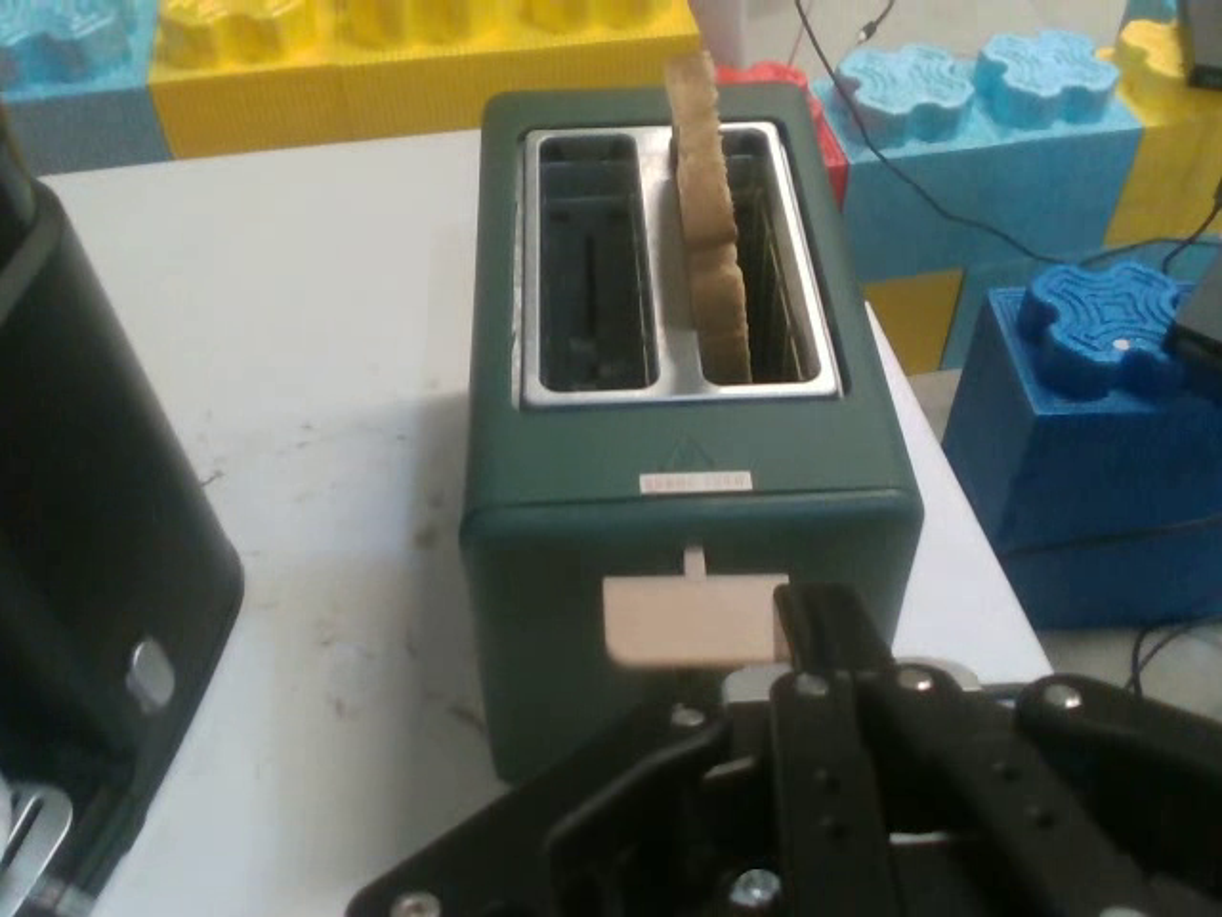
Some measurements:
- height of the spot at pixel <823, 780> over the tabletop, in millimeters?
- It's 282 mm up.
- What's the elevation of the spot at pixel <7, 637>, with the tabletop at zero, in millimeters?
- Its height is 97 mm.
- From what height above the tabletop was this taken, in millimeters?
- It's 390 mm up.
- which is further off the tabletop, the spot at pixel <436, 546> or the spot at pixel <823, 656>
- The spot at pixel <823, 656> is higher.
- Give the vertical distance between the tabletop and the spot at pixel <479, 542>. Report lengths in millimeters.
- Its height is 148 mm.
